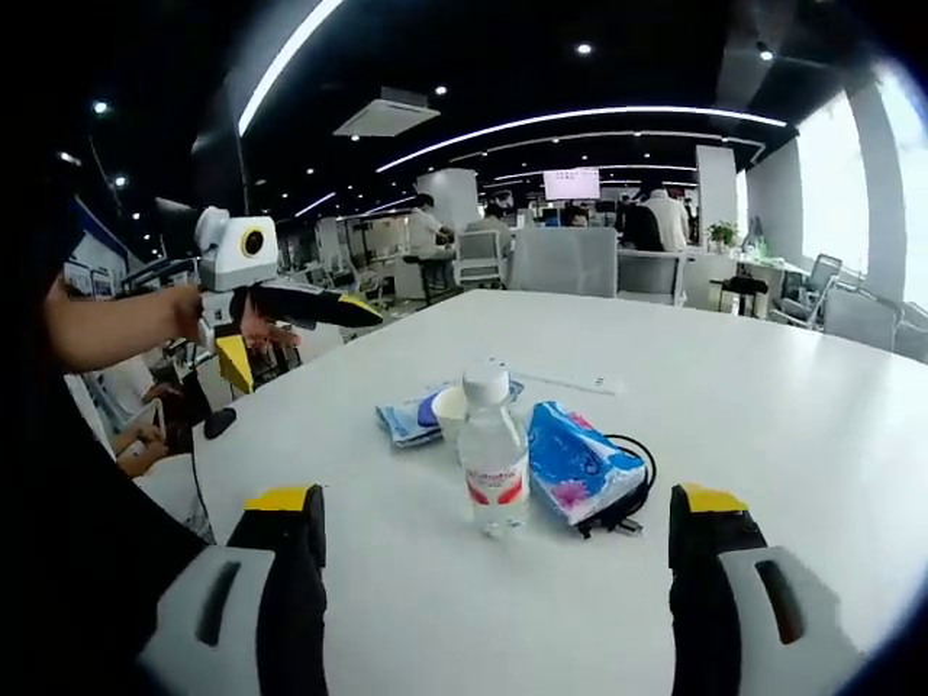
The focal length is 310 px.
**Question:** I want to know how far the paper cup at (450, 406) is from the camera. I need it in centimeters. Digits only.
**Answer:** 38.6

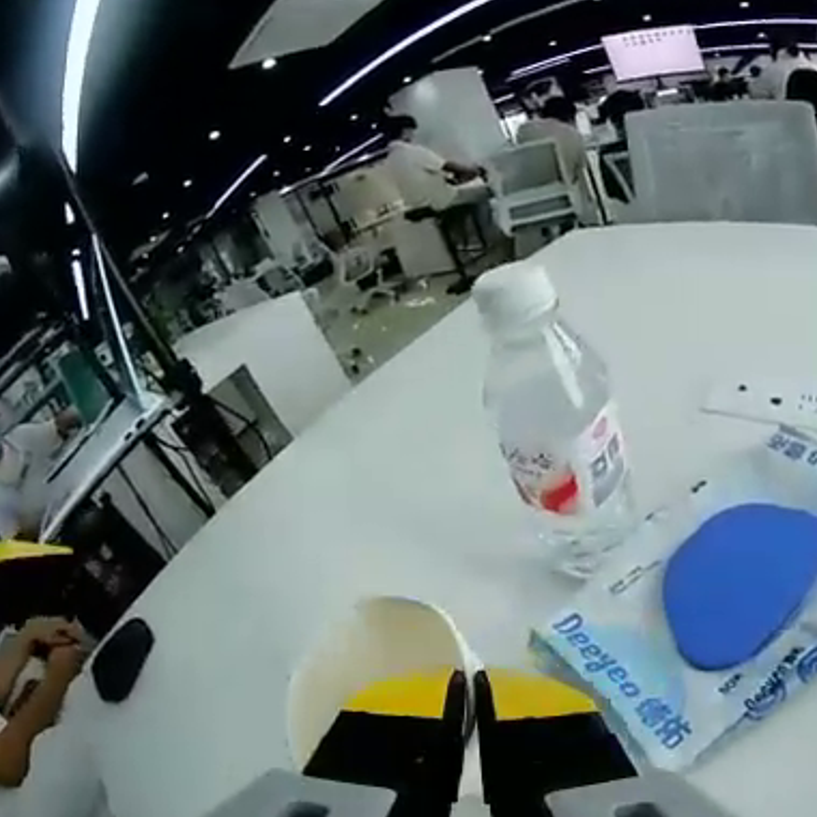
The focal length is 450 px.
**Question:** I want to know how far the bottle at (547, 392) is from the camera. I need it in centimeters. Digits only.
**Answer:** 19.2

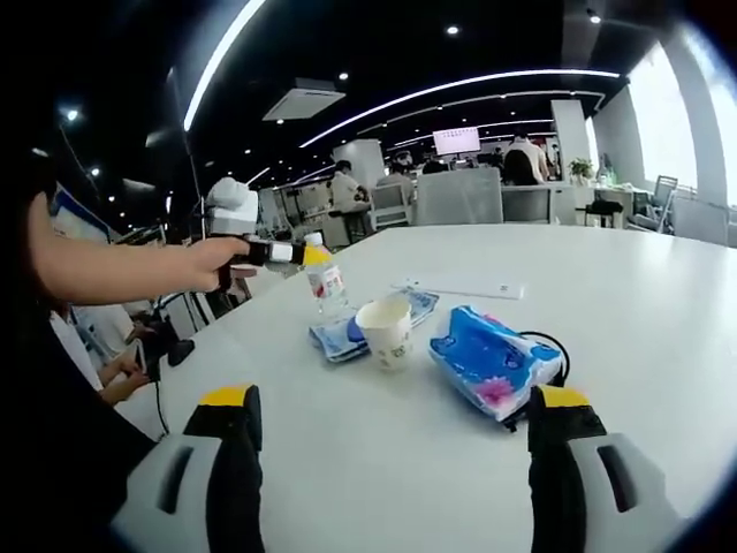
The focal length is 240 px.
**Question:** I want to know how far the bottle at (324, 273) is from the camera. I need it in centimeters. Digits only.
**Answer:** 43.2

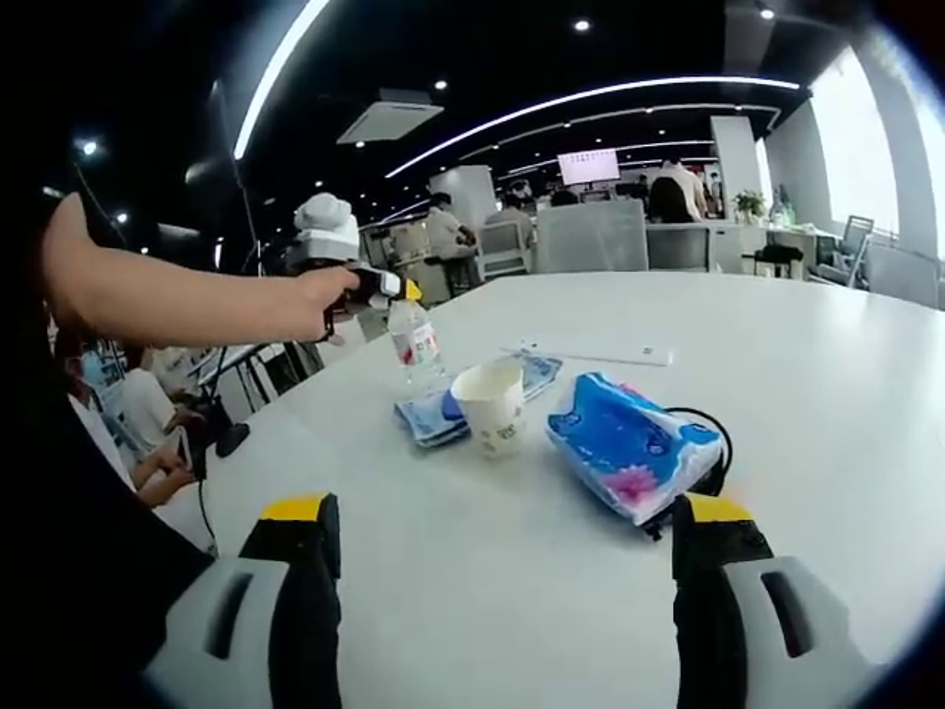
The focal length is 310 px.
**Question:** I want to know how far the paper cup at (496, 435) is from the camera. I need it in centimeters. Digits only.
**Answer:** 30.4

